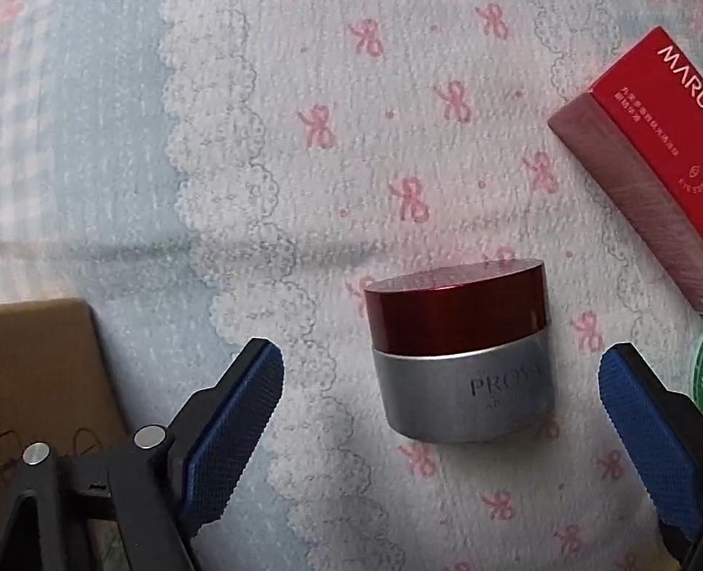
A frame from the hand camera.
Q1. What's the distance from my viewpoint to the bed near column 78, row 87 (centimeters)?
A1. 15.3 centimeters, roughly.

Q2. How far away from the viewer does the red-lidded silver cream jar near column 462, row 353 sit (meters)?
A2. Somewhere near 0.104 meters.

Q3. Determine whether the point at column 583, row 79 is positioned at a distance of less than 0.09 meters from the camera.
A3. No

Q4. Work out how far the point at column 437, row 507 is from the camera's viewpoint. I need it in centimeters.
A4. The point at column 437, row 507 sits about 15.4 centimeters away.

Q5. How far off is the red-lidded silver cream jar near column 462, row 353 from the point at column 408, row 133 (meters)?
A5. It comes to 0.080 meters.

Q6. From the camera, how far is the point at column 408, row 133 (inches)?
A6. The depth is 5.7 inches.

